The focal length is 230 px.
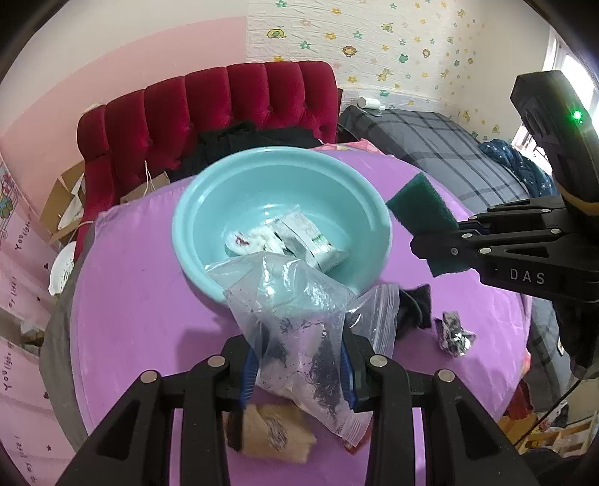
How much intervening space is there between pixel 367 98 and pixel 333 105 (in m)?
0.352

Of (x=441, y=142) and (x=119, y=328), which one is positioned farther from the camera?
(x=441, y=142)

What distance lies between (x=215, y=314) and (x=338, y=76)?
4.436 feet

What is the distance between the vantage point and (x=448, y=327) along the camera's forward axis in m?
0.257

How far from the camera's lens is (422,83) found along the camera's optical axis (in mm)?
1153

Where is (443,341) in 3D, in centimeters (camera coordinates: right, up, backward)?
(20.9, -11.7, -26.0)

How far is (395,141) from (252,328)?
119.0 centimetres

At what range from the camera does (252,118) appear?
2.833ft

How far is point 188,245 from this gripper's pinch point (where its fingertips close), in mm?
168

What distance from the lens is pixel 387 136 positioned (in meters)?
0.988

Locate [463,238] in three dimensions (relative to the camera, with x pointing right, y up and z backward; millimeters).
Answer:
(104, 12, -115)

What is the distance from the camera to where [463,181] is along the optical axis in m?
0.899

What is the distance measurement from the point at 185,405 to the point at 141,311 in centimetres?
28.6

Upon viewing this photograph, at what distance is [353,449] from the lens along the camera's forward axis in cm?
18.9

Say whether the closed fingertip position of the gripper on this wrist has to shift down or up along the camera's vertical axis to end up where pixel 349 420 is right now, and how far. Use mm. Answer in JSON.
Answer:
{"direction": "down", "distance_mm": 74}

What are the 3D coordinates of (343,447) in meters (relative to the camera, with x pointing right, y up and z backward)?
(0.058, -0.228, -0.204)

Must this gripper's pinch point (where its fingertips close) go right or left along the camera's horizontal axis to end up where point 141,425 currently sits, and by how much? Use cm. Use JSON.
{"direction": "left", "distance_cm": 4.3}

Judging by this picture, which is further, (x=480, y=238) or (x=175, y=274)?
(x=175, y=274)

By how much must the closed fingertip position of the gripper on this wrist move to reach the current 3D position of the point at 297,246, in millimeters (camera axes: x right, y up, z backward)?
(3, 51, -183)

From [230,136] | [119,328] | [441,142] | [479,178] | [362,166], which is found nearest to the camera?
[119,328]

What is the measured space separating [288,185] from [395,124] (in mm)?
1121

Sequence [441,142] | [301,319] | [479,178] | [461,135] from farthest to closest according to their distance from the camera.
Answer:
[461,135] → [441,142] → [479,178] → [301,319]

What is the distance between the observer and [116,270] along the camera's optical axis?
0.958ft

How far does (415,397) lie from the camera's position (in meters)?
0.062

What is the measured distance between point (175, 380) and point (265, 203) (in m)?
0.334

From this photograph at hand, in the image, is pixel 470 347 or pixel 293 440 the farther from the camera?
pixel 470 347

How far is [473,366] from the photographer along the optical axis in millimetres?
252
